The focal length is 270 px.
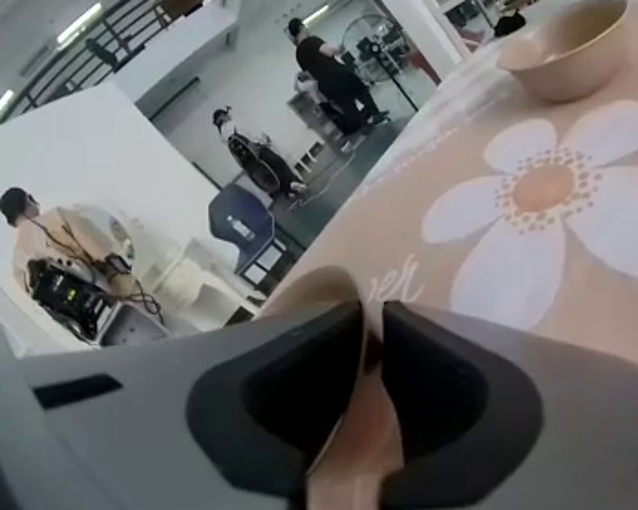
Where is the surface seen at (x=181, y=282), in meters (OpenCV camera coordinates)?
(-0.899, 0.210, 1.855)

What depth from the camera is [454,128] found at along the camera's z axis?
0.850 ft

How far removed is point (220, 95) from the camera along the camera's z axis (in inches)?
166.85

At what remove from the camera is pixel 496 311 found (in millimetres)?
128

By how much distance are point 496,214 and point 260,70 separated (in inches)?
211.46

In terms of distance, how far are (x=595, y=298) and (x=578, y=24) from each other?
0.776ft

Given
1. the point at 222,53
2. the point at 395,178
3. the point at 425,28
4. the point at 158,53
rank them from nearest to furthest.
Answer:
the point at 395,178
the point at 425,28
the point at 158,53
the point at 222,53

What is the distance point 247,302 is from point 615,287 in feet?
7.068

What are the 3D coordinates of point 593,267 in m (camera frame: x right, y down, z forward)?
(0.121, 0.015, 0.092)

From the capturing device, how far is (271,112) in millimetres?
4580

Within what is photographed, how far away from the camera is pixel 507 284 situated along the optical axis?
129 millimetres

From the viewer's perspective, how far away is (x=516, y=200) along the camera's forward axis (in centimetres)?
14.6

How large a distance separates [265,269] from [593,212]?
2.339 meters

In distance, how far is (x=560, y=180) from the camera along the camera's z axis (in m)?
0.123

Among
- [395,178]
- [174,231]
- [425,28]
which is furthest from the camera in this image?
[174,231]

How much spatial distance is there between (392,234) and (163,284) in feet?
6.411

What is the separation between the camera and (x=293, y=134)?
480.6 cm

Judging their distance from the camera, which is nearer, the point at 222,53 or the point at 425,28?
the point at 425,28

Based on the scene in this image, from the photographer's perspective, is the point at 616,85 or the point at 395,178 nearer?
the point at 616,85

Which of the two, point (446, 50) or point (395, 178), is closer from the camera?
point (395, 178)

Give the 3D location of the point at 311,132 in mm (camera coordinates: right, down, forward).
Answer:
(-197, -2264, 4876)

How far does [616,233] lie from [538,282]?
45mm

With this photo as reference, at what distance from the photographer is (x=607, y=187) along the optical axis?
3.74 inches
